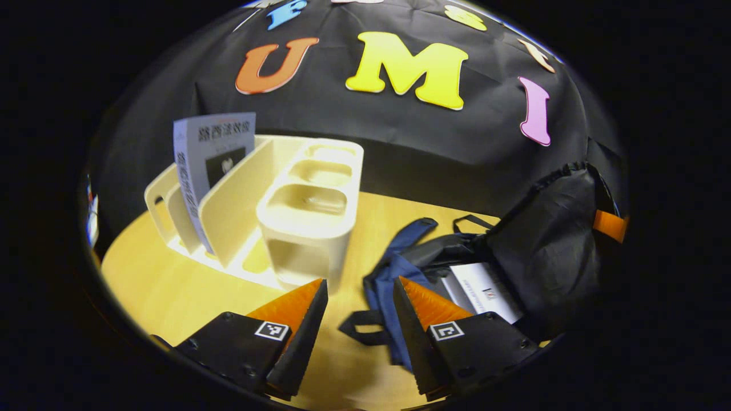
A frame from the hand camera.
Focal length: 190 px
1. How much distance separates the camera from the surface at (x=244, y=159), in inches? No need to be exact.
10 inches
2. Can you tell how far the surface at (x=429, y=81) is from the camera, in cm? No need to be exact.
35 centimetres
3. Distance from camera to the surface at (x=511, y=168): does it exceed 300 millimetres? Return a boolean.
True
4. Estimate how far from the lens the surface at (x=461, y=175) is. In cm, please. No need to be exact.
47 centimetres
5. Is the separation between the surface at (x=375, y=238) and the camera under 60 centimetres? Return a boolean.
True
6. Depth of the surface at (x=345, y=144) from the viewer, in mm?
281 millimetres
